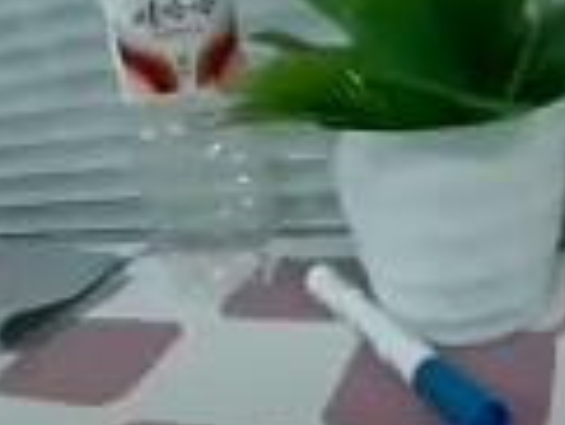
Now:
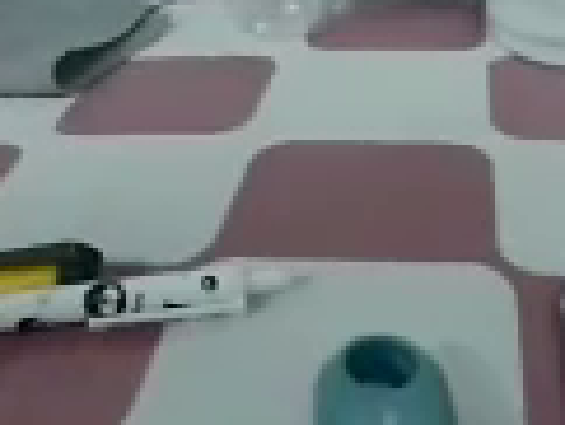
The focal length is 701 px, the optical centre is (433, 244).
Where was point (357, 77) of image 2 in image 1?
[239, 351]
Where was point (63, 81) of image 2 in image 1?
[8, 341]
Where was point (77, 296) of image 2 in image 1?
out of view
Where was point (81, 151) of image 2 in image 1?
out of view
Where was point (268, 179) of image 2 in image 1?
out of view
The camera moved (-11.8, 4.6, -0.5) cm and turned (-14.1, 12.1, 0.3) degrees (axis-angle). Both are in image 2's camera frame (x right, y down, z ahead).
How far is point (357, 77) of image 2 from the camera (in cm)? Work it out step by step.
Match in image 1: (239, 351)
Lens distortion: small
With the camera's turn undone = (239, 351) rotated by (14.1, -12.1, -0.3) degrees = (69, 180)
Shift in x = 69 - 357 = -288 px
Pixels from centre = 69 - 433 = -364 px
Depth = (focal length · move right - pixels from centre · move ahead) / shift = (701 · (-11.8) - (-364) · (-0.5)) / (-288) = (-8271.8 - 182) / (-288) = -8453.8 / (-288) = 29.4 cm
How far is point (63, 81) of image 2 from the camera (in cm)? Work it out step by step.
Match in image 1: (8, 341)
Lens distortion: too large to triangulate
Estimated depth ≈ 28.2 cm
